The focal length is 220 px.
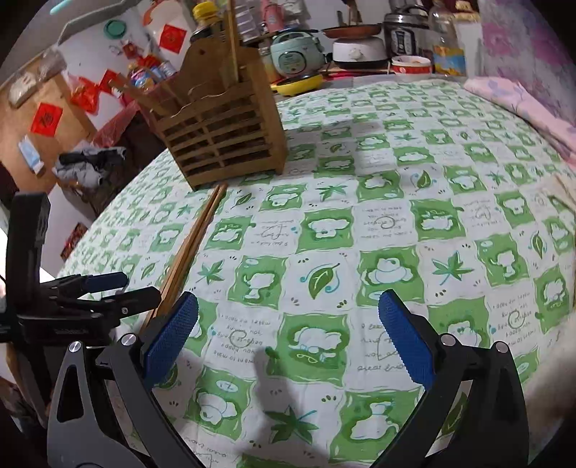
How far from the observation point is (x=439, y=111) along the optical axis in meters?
0.270

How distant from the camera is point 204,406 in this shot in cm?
9.9

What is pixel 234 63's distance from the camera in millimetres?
168

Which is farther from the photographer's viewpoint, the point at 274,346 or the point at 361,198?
the point at 361,198

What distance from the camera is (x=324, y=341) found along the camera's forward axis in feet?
0.379

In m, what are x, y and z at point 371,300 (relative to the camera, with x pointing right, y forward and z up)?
(0.051, 0.124, -0.043)

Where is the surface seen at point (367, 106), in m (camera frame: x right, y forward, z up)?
(0.146, 0.345, 0.230)

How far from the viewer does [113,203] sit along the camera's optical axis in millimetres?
426

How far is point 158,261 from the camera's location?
0.693 ft

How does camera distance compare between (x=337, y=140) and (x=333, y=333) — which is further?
(x=337, y=140)

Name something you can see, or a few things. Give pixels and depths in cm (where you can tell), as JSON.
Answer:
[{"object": "round table", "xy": [432, 151], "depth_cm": 20.1}, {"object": "pressure cooker", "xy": [403, 32]}, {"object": "slatted wooden utensil holder", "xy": [223, 136], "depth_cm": 23.6}, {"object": "rice cooker", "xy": [298, 50], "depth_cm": 66.1}]

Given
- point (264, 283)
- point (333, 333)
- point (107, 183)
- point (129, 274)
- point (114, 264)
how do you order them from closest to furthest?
point (333, 333) → point (264, 283) → point (129, 274) → point (114, 264) → point (107, 183)

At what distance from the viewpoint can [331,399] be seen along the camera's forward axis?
0.090 metres

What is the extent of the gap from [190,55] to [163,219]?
0.755 ft

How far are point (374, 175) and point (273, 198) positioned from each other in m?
0.104

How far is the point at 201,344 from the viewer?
134 mm

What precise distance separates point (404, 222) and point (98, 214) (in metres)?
2.276

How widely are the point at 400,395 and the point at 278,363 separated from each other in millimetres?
72
